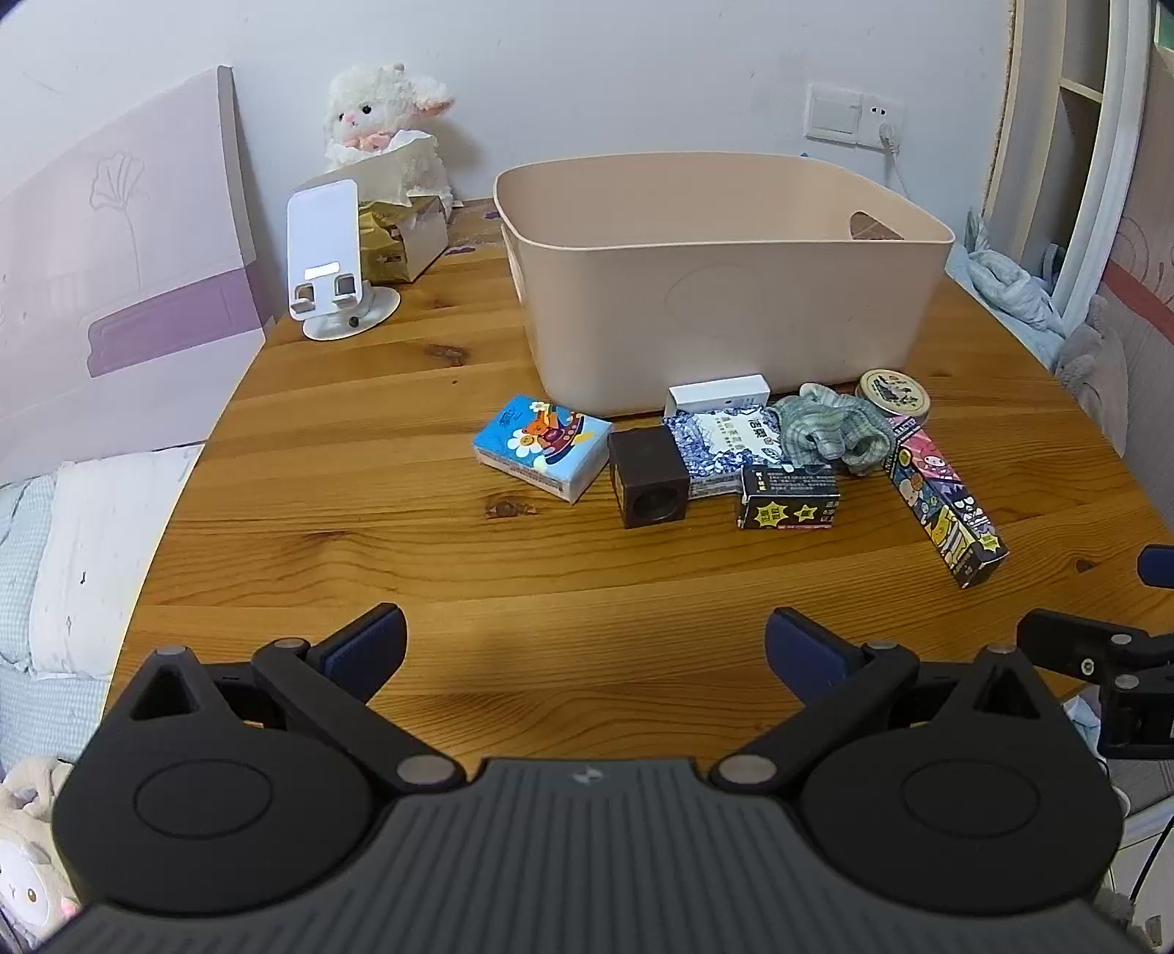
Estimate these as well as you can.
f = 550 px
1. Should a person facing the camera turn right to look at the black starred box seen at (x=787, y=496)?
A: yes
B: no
B: no
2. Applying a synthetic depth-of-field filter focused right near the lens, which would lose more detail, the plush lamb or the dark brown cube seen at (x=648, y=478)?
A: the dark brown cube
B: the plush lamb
B: the plush lamb
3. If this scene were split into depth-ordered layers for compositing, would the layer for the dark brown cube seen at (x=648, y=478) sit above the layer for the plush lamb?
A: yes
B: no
A: yes
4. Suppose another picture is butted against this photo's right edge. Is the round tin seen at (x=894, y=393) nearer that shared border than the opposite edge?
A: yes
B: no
A: yes
